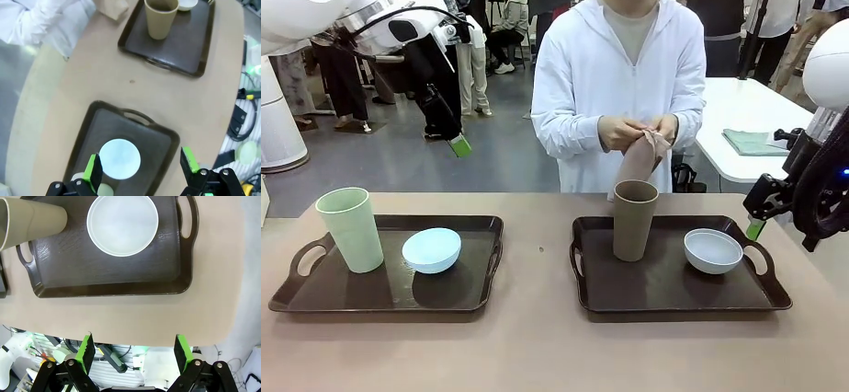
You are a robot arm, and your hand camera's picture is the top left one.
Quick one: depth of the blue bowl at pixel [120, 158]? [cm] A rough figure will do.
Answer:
around 38 centimetres
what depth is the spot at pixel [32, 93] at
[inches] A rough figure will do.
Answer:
around 54 inches
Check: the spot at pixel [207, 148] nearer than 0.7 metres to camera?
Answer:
yep
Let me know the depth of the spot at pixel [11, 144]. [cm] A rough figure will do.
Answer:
around 135 centimetres
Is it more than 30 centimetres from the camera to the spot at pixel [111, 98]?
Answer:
yep
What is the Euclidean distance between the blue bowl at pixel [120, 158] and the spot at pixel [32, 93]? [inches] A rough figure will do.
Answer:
around 58 inches
